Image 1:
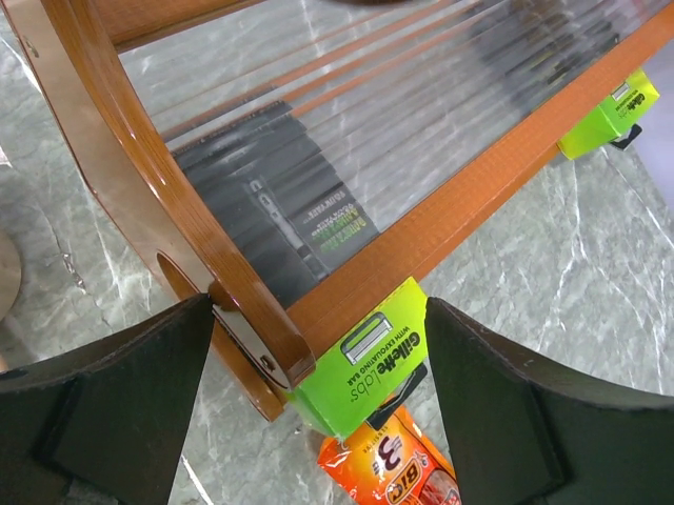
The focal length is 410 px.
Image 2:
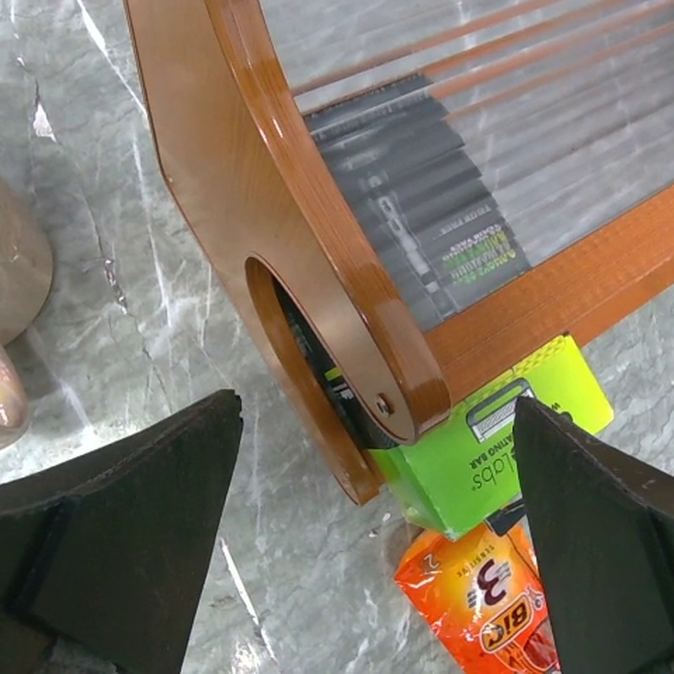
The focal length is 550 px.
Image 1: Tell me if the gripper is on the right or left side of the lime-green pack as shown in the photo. Left
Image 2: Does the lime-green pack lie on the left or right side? Right
